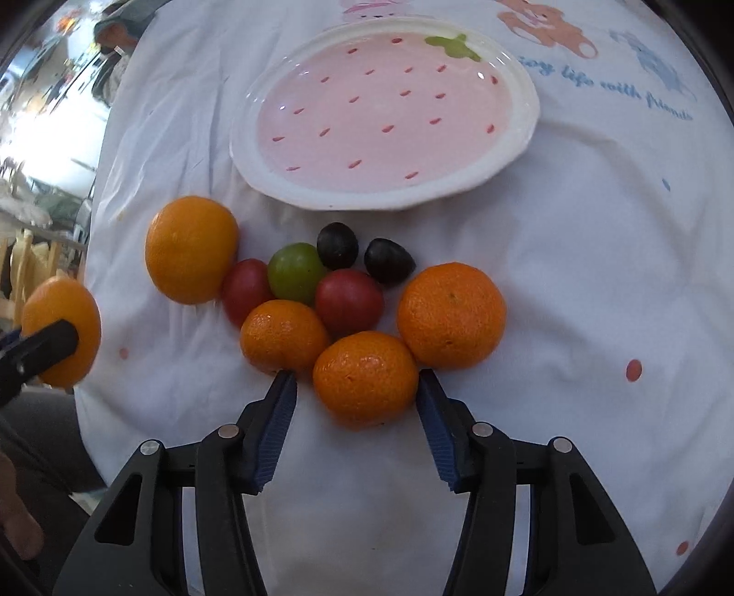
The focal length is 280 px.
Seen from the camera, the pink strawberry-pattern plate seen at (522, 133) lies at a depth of 0.104m.
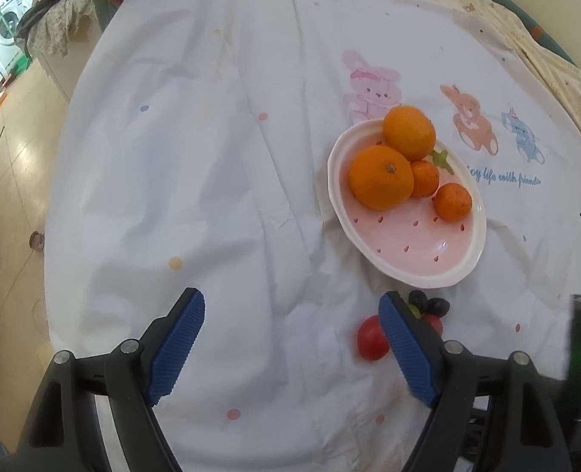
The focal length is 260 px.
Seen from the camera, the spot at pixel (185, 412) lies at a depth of 0.151m.
